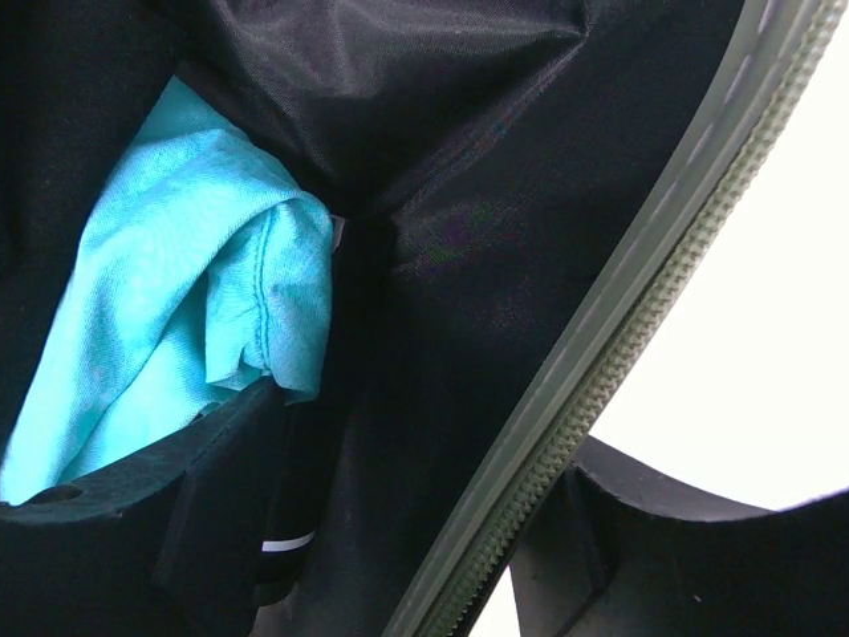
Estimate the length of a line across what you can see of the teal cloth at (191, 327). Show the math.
Actual size ≈ 6.1 cm
Endpoints: (69, 282), (319, 375)
Size in pixels = √((319 − 69)² + (375 − 282)²) = 267 px
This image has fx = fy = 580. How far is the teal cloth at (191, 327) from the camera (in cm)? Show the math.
Depth = focal length × actual size ÷ size in pixels = 580 × 6.1 ÷ 267 = 13.3 cm
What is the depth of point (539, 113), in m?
0.107
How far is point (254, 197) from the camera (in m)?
0.126
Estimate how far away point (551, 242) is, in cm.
9.5
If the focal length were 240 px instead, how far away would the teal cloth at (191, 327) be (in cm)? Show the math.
Depth = focal length × actual size ÷ size in pixels = 240 × 6.1 ÷ 267 = 5.5 cm
